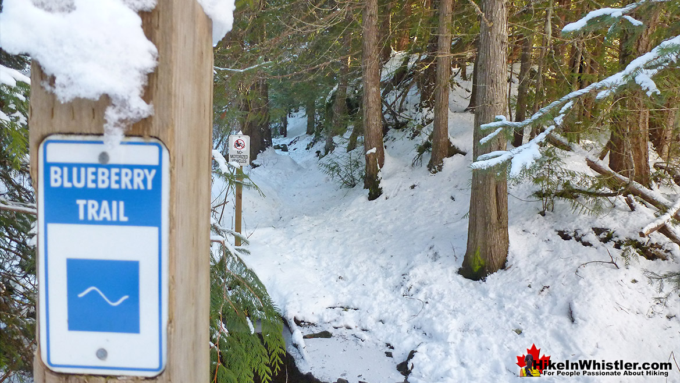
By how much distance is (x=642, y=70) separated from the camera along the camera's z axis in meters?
3.48

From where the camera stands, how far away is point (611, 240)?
5594mm

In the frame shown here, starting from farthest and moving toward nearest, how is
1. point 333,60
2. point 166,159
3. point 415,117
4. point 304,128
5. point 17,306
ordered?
point 304,128 → point 415,117 → point 333,60 → point 17,306 → point 166,159

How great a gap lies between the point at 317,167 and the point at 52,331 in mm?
12909

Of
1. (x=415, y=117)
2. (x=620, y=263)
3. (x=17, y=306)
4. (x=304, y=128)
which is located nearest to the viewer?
(x=17, y=306)

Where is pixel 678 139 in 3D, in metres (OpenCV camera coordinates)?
(5.04, -0.77, 6.57)

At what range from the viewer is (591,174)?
672 centimetres

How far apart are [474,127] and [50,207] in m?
6.02

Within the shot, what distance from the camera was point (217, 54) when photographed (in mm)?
7922

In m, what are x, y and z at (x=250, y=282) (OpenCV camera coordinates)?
(-0.58, 0.58, 2.85)

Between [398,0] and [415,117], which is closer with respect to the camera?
[398,0]

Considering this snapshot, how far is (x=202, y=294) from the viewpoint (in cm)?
105

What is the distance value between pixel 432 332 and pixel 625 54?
4.48 meters

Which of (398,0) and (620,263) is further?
(398,0)

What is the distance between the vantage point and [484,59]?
577 cm

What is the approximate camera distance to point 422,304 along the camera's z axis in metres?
5.70

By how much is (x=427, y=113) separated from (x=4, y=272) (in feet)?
31.7

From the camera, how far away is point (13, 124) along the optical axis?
207 cm

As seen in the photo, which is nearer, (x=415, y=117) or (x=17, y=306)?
(x=17, y=306)

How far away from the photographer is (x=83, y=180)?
34.4 inches

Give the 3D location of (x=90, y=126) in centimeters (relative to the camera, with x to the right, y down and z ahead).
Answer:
(-49, -13, 87)

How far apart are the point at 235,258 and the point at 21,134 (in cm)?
133

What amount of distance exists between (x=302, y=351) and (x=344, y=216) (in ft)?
14.7
